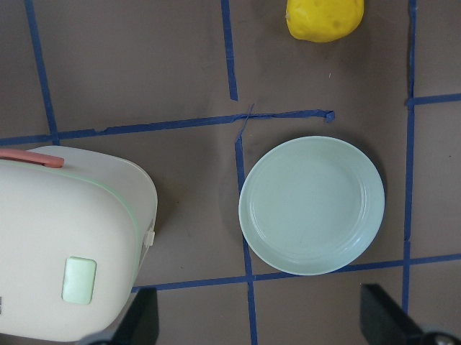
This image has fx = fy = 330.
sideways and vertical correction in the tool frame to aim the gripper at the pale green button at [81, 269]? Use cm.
15 centimeters to the left, then 4 centimeters down
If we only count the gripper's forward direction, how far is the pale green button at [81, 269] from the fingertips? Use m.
0.13 meters
